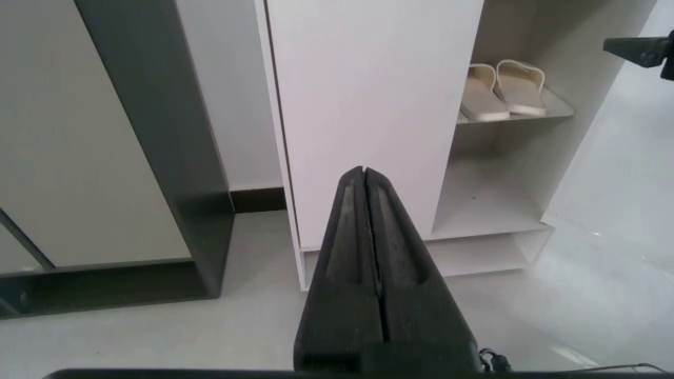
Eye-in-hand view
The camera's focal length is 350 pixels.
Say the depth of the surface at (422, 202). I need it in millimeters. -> 630 mm
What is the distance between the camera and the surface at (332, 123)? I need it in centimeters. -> 51.2 cm
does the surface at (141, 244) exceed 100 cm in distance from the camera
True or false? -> false
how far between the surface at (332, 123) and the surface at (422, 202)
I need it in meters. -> 0.236 m
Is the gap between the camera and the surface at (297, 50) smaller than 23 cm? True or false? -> false
